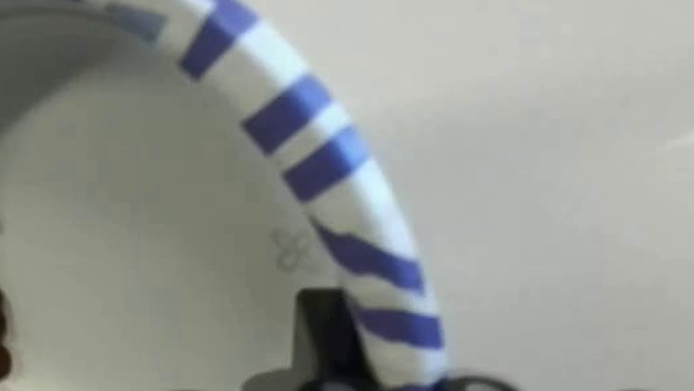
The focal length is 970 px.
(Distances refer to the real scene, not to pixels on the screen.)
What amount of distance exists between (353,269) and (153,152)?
6.1cm

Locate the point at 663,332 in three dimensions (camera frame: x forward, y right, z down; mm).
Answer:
(218, 65, 29)

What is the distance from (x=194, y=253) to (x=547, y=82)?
0.083 metres

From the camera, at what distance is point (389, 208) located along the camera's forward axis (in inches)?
5.24

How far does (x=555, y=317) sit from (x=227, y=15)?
0.126 metres

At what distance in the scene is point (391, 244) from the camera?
133 millimetres

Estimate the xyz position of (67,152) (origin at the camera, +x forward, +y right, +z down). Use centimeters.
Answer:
(18.6, -5.5, -0.9)

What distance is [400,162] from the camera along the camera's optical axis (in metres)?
0.220

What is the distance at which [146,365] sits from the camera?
196 millimetres

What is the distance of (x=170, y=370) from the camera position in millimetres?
195

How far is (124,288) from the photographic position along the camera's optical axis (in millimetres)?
193

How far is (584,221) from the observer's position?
0.713 ft

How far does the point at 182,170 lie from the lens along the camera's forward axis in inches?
7.10

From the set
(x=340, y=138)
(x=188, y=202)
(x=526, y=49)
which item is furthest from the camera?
(x=526, y=49)

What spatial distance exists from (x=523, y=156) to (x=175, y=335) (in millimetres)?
83

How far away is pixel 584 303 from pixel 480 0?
0.224ft

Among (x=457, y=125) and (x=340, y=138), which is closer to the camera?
(x=340, y=138)

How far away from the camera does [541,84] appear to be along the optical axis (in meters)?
0.215

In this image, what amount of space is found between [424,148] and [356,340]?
0.079 m

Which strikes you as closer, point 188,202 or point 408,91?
point 188,202

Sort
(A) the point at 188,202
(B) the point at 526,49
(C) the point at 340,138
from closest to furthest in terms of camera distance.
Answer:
1. (C) the point at 340,138
2. (A) the point at 188,202
3. (B) the point at 526,49

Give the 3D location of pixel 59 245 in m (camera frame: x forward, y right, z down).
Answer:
(0.193, -0.059, 0.010)

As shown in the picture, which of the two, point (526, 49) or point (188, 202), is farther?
point (526, 49)
